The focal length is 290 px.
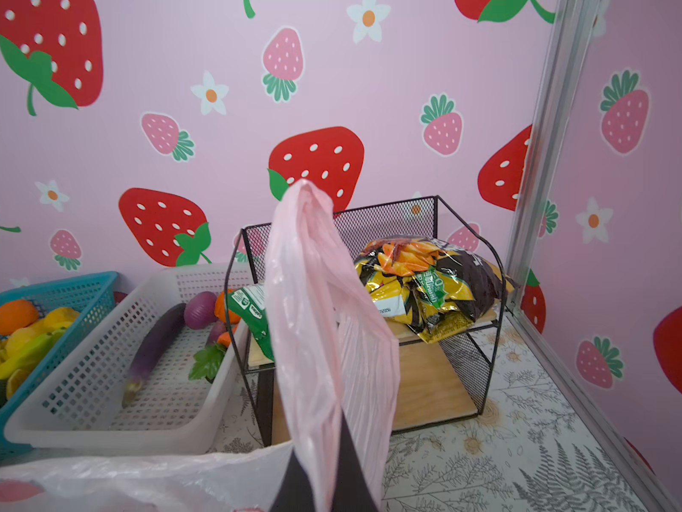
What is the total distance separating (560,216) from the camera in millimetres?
499

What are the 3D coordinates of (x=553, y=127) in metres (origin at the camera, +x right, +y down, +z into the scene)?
(0.338, -0.192, 0.474)

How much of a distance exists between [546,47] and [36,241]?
3.355ft

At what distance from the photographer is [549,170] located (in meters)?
0.51

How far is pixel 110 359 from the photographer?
46.8 cm

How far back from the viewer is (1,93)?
0.45 meters

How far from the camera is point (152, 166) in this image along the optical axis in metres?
0.52

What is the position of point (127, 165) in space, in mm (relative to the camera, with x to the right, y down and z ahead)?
(-408, -162, 517)

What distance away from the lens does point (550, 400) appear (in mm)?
433

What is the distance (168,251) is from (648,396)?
0.81 m

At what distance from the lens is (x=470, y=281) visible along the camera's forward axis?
286 millimetres

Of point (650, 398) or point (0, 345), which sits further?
point (0, 345)

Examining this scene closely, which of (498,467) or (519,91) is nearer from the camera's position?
(498,467)

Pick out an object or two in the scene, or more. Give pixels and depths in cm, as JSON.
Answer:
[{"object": "aubergine", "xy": [154, 337], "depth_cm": 52.4}]

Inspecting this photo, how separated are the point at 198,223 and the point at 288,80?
1.042 ft

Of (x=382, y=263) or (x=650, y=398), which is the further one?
(x=650, y=398)

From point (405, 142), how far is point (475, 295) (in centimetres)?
31.9

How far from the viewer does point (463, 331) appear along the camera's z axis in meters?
0.29
